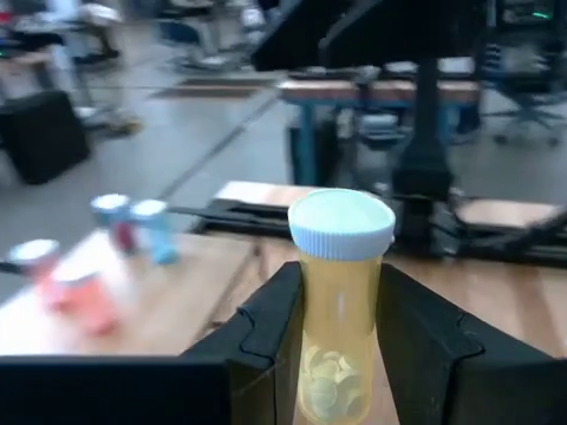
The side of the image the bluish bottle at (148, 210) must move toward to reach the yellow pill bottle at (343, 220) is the right.
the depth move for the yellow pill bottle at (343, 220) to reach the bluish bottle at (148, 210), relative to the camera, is farther
